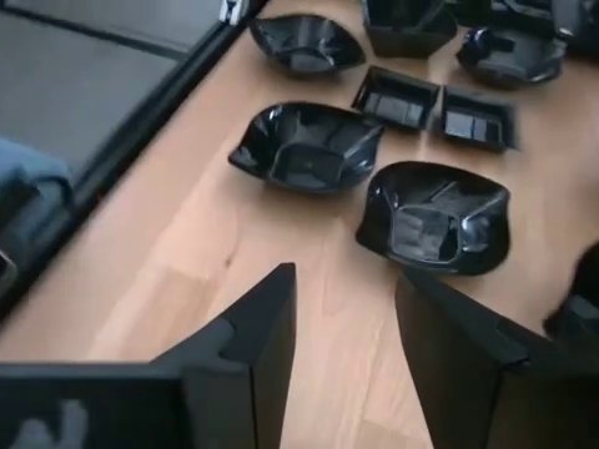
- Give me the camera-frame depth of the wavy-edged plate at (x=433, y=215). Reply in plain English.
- Maybe 26.0 centimetres.
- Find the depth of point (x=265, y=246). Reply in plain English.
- Maybe 26.0 centimetres.
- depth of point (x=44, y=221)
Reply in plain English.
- Maybe 25.1 centimetres.
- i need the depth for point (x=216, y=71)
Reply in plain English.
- Roughly 38.1 centimetres.
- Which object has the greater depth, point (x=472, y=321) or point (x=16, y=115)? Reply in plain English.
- Point (x=16, y=115) lies farther out.
